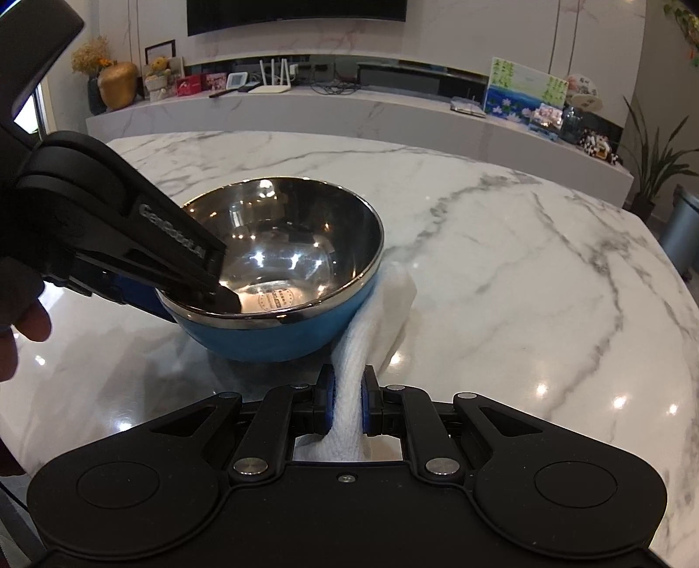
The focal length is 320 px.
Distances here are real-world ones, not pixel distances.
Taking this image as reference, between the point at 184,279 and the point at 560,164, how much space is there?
4.960ft

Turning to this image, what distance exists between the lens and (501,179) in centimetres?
41.5

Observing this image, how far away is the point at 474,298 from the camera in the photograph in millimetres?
238

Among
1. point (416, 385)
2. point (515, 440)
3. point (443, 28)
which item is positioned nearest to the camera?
point (515, 440)

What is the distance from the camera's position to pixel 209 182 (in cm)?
36.6

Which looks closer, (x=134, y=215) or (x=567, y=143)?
(x=134, y=215)

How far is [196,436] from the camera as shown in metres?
0.063

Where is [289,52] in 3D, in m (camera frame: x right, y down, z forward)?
(-0.293, -1.237, 1.321)

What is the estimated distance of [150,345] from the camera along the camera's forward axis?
19.1cm

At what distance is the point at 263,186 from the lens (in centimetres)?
19.6

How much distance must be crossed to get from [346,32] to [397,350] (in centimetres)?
162.8

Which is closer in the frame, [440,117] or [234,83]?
[440,117]

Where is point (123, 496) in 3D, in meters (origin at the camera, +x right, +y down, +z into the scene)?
(-0.039, 0.036, 0.039)

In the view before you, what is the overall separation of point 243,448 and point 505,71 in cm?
165.3

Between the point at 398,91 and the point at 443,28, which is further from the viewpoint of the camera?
the point at 398,91

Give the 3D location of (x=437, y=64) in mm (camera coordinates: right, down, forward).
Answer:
(423, -1072, 1210)

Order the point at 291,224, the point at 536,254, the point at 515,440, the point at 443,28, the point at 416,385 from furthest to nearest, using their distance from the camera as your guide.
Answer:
the point at 443,28 > the point at 536,254 > the point at 291,224 > the point at 416,385 > the point at 515,440

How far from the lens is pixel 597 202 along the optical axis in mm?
414

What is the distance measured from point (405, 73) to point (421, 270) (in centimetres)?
152.6

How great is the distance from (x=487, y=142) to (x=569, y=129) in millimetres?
448

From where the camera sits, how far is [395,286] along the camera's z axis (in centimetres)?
15.7

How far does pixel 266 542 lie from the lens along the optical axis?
3.7 centimetres

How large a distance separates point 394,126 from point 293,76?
63.0 centimetres
